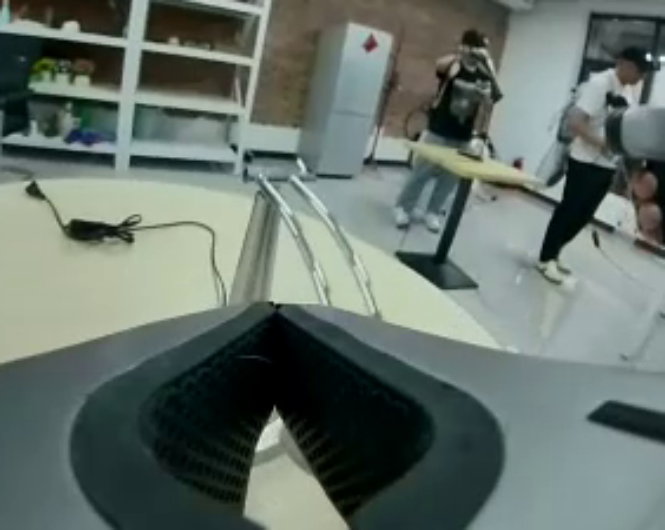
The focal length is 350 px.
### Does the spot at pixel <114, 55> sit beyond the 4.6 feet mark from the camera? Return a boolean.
True

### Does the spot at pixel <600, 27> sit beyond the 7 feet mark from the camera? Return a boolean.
True

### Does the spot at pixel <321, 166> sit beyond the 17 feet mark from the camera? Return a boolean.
False

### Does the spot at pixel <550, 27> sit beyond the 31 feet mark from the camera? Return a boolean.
False

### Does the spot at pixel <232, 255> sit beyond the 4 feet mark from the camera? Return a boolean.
False

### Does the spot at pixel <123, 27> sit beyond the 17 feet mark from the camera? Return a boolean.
False

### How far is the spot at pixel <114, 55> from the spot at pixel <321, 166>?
Estimated: 7.3 feet.

